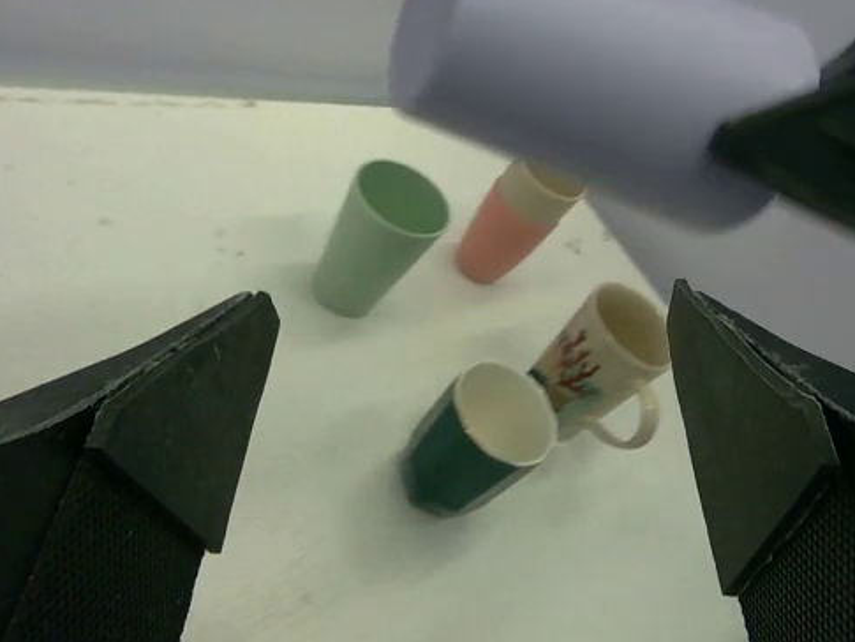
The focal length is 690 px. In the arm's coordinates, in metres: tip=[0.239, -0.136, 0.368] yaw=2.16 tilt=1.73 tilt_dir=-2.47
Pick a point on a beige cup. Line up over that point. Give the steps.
Beige cup: pixel (602, 362)
Where the gripper would land: below the picture
Offset right in the picture: about 0.246 m
Offset up in the picture: about 0.280 m
Picture right, in the arm's axes = (cos(yaw), sin(yaw)) = (cos(2.16), sin(2.16)) = (-0.556, 0.831)
Picture up, in the arm's axes = (-sin(yaw), cos(yaw)) = (-0.831, -0.556)
Move = offset right * picture right + offset up * picture up = 0.246 * (-0.556, 0.831) + 0.280 * (-0.831, -0.556) = (-0.369, 0.049) m
New position = tip + move = (0.239, -0.136) + (-0.369, 0.049) = (-0.130, -0.087) m
Distance to move = sqrt((-0.369)^2 + 0.049^2) = 0.372 m
Already lined up (within 0.02 m)? 0.372 >= 0.02, so no
